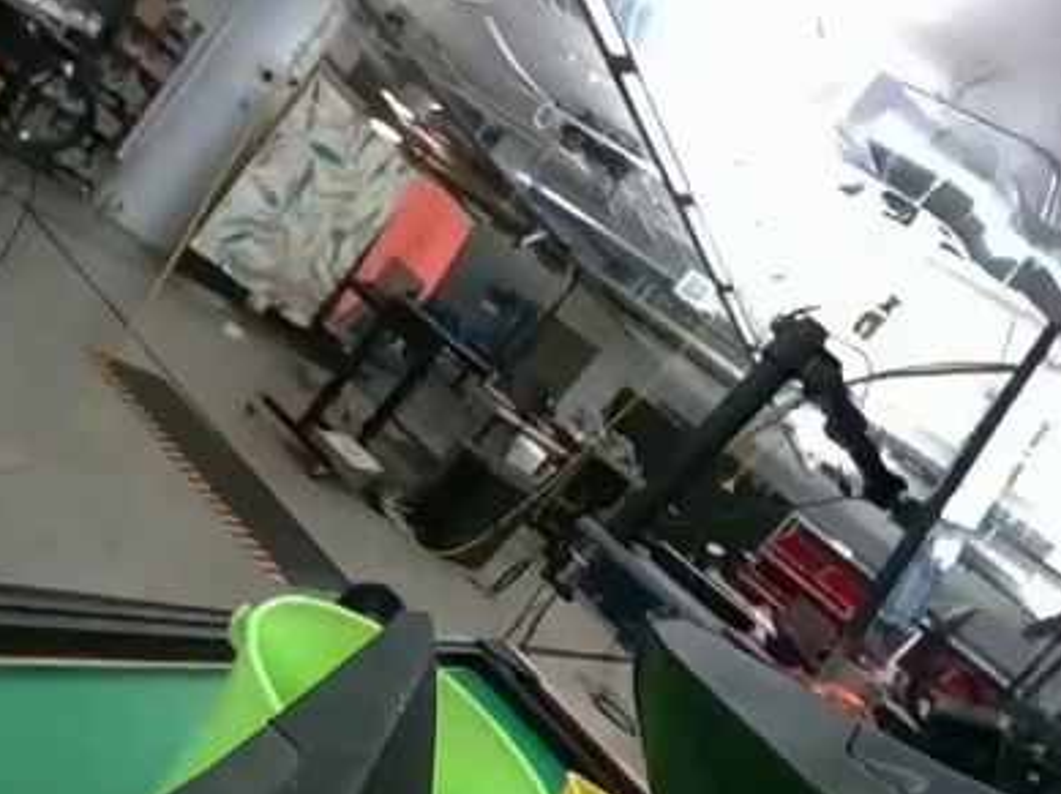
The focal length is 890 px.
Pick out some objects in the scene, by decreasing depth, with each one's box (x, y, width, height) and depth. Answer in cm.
1. leaf patterned fabric: [191, 76, 221, 246], 568.0 cm
2. orange board: [327, 180, 145, 150], 546.5 cm
3. black trash bin: [409, 442, 128, 128], 492.1 cm

